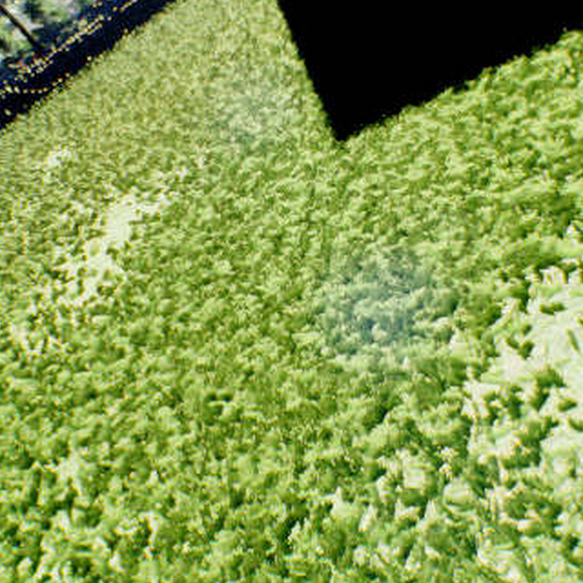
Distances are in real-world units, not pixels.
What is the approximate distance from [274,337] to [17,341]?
3.25 meters

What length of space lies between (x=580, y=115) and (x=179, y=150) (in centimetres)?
486

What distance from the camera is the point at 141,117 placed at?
9.66m

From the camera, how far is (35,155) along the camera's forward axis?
13060 millimetres

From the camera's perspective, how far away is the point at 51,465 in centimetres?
400

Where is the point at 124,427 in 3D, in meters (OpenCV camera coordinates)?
(-1.00, 0.78, 3.73)

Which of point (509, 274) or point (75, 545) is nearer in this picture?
point (509, 274)

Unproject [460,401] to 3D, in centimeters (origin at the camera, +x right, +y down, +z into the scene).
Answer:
(70, 43, 250)

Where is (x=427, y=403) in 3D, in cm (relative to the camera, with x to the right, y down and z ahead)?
(58, 46, 258)

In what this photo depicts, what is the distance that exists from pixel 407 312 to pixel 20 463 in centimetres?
283

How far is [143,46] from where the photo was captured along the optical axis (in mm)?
16620

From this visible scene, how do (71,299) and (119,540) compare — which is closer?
(119,540)

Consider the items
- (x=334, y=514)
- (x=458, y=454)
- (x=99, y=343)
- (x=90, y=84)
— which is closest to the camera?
(x=458, y=454)

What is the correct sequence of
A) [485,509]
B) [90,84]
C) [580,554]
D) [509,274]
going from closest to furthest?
[580,554] → [485,509] → [509,274] → [90,84]

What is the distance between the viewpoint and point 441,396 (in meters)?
2.57

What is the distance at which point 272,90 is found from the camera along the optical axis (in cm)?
663

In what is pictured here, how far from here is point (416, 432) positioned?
97.5 inches

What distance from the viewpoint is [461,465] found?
2.30 m

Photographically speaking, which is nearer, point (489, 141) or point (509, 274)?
point (509, 274)

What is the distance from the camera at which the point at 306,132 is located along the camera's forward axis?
525 cm

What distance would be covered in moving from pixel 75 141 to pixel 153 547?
34.0 ft

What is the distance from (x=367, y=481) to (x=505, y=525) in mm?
601

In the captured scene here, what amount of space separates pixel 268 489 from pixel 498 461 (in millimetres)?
1022
